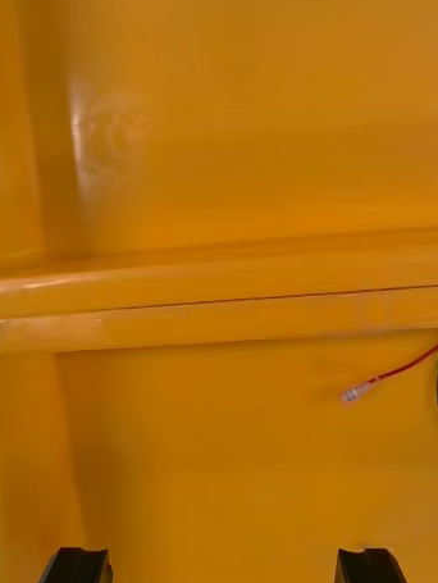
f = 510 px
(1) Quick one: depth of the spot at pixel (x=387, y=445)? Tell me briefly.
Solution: Somewhere near 253 mm.
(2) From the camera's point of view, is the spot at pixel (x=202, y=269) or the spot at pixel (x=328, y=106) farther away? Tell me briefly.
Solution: That would be the spot at pixel (x=328, y=106).
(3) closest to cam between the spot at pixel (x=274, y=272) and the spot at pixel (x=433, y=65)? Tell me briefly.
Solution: The spot at pixel (x=274, y=272) is nearer the lens.
